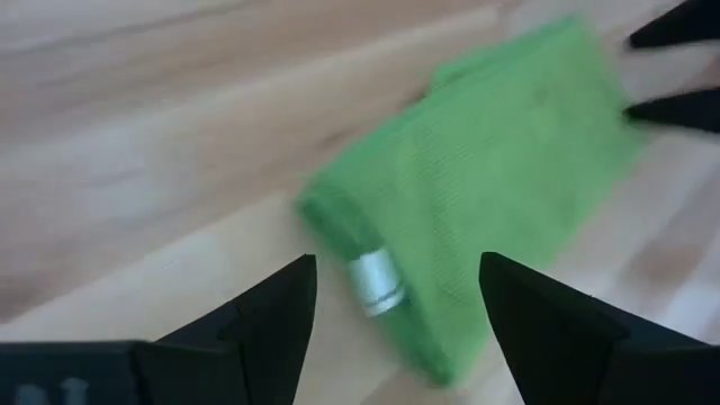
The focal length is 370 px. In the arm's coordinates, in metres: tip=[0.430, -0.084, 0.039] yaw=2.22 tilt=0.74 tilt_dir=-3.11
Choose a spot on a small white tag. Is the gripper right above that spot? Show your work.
Small white tag: at (374, 273)
Where the gripper would land: (340, 275)
Offset right in the picture ≈ 0.011 m
Offset up in the picture ≈ 0.001 m
Picture right, in the arm's axes = (cos(yaw), sin(yaw)) = (cos(2.22), sin(2.22)) = (-0.605, 0.797)
Picture up, in the arm's axes = (-sin(yaw), cos(yaw)) = (-0.797, -0.605)
Move = offset right × picture right + offset up × picture up = 0.011 × (-0.605, 0.797) + 0.001 × (-0.797, -0.605) = (-0.007, 0.008) m
Goal = tip + move = (0.430, -0.084) + (-0.007, 0.008) = (0.423, -0.076) m
Length of the move = √((-0.007)² + 0.008²) = 0.011 m
Lined up (within 0.02 m)? 0.011 < 0.02, so yes
